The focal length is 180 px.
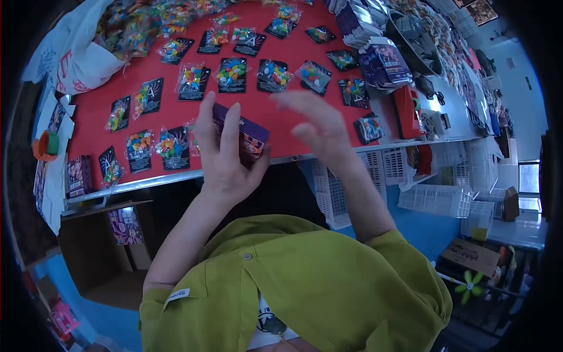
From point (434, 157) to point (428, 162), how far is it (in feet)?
0.217

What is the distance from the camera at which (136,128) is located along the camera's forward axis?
11.61 inches

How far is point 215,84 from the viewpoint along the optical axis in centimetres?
33.0

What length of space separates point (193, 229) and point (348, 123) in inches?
15.26

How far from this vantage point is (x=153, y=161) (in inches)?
12.22

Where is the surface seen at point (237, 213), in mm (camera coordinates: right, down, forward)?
(-87, 79, 372)

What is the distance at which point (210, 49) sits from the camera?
0.326m

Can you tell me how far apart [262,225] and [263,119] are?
21.2 cm

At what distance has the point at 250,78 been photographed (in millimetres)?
346

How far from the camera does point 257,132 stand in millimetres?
202

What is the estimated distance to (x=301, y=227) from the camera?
13.68 inches

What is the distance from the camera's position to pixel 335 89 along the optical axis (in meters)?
0.387

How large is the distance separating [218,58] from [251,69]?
0.278 ft

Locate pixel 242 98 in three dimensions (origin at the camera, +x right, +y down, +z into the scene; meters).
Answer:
(-0.074, -0.162, 0.347)

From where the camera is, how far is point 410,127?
1.302 feet

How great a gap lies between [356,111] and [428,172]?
94.4 centimetres

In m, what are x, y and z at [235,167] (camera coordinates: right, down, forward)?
(-0.050, -0.010, 0.208)
